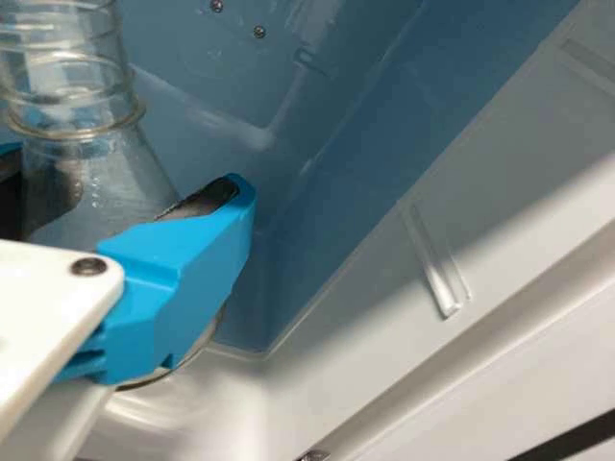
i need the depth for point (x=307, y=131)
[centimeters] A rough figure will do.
32 centimeters
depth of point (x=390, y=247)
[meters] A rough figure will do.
0.21 meters
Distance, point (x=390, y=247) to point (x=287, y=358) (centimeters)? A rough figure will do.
11 centimeters
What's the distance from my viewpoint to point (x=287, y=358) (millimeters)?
265 millimeters
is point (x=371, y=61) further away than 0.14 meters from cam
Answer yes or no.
Yes
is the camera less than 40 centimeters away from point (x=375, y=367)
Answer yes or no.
Yes
